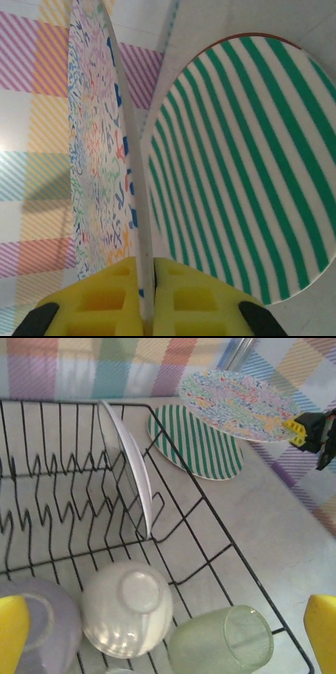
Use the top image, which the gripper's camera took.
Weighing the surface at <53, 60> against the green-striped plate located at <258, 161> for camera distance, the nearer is the green-striped plate located at <258, 161>.
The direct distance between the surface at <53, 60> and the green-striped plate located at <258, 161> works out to 278 millimetres.
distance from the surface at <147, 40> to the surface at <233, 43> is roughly 156 millimetres
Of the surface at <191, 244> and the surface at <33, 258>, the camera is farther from the surface at <33, 258>.
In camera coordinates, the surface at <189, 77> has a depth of 334 millimetres.
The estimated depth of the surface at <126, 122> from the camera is 71 millimetres.
